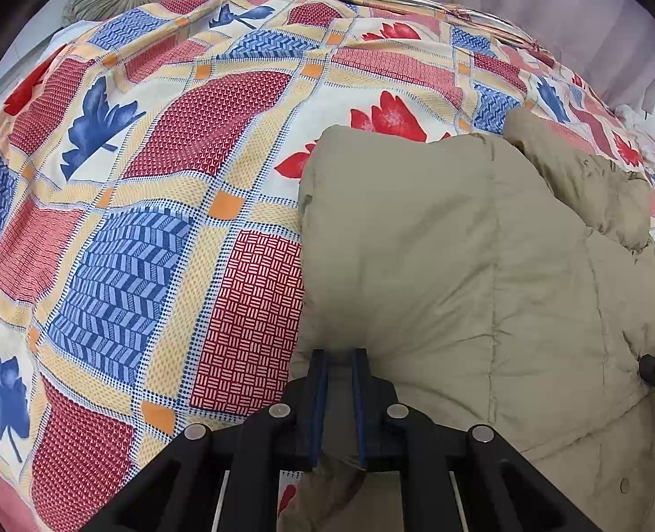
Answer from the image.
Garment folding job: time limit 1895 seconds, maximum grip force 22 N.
What's the camera's distance to the jacket at (448, 259)?
Answer:
~0.109 metres
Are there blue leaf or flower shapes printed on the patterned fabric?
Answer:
Yes, there are.
quick check: the surface at (366, 271) or the surface at (489, 437) closer to cam?
Answer:
the surface at (489, 437)
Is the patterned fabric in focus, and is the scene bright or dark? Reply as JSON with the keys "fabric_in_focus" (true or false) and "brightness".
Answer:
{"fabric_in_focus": true, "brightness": "bright"}
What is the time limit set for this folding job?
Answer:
The time limit is 1895 seconds.
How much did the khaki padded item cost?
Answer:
The photo can't show what it cost, so I can't tell.
